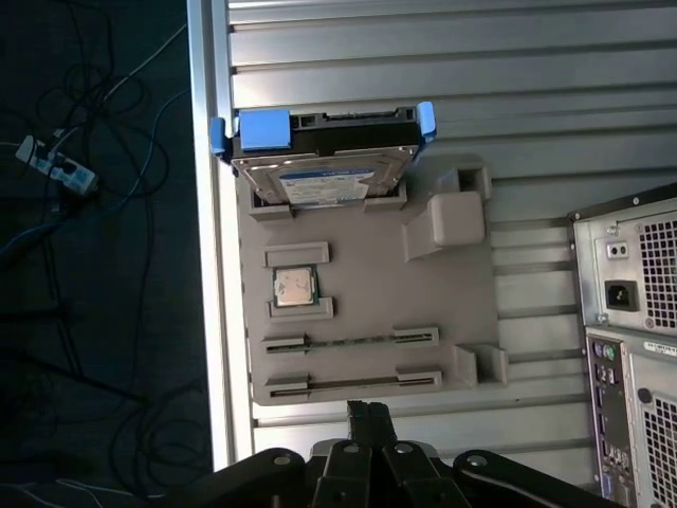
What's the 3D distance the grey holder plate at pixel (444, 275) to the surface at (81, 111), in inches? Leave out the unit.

50.0

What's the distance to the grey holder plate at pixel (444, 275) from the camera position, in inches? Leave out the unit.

14.5

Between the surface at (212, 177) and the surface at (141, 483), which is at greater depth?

surface at (141, 483)

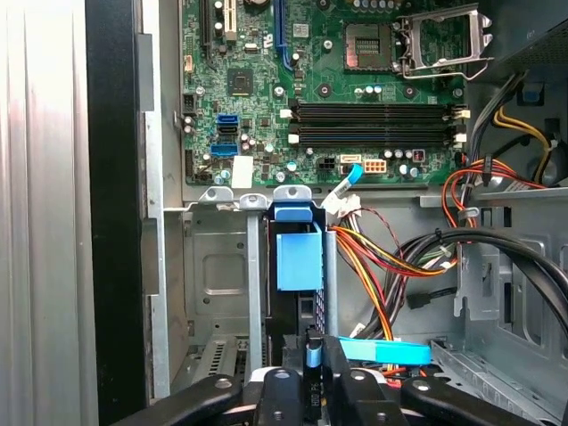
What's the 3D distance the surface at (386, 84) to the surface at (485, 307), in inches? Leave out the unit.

7.9

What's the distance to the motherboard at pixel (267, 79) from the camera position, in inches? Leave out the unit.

11.8

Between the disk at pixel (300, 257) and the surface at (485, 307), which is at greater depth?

surface at (485, 307)

